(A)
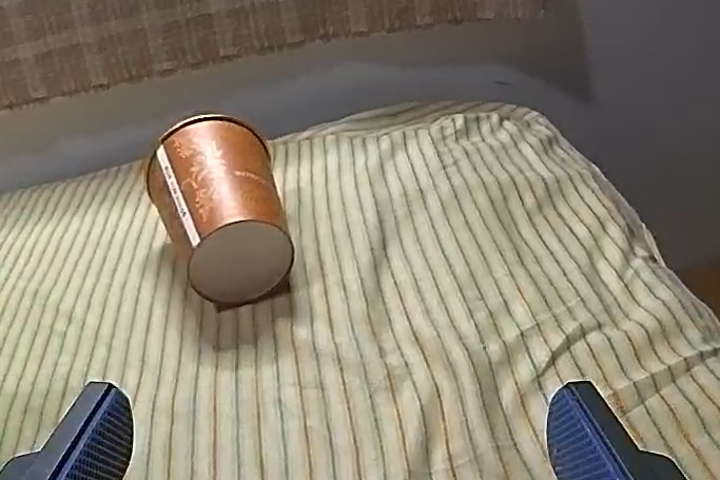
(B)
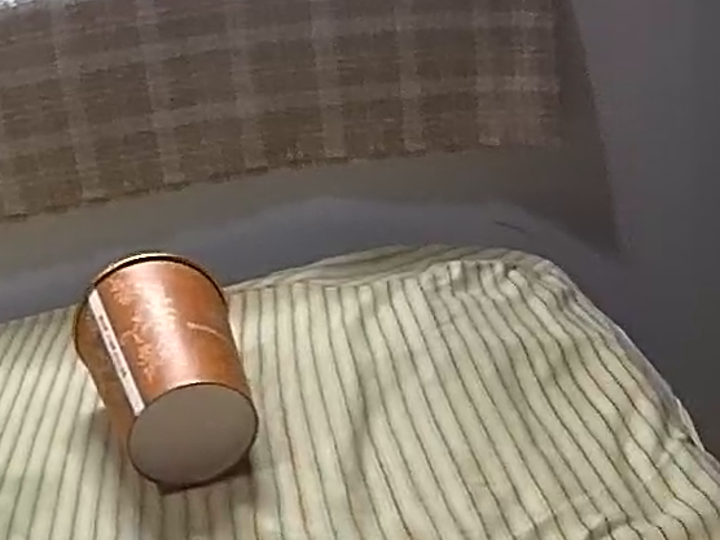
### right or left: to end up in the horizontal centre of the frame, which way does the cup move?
right

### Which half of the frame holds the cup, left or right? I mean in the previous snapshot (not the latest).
left

